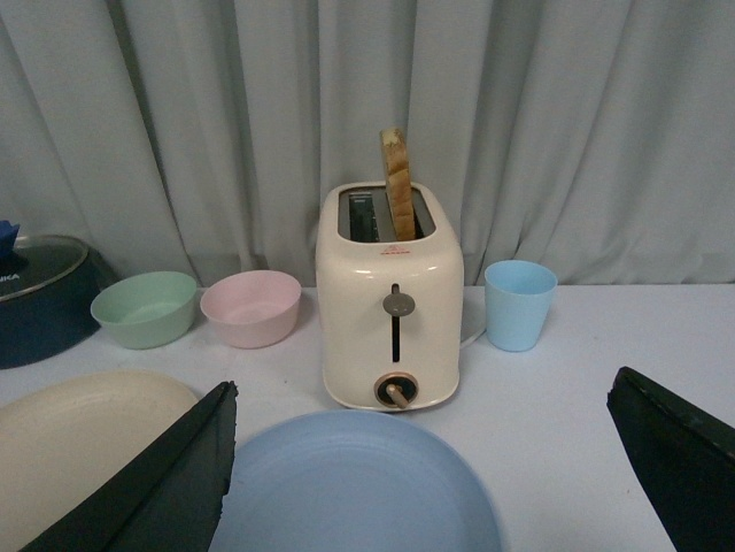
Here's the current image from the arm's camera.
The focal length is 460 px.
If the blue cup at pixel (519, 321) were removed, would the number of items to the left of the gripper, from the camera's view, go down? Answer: no
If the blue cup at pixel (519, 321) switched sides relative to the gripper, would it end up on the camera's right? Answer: no
